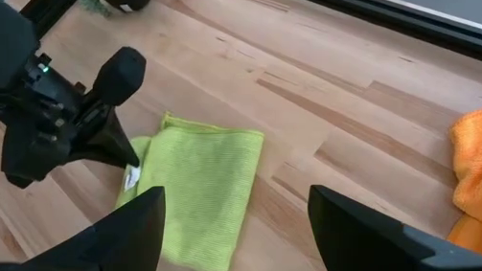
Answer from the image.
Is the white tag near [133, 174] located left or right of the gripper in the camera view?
Left.

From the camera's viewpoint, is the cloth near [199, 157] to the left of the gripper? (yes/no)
Yes.

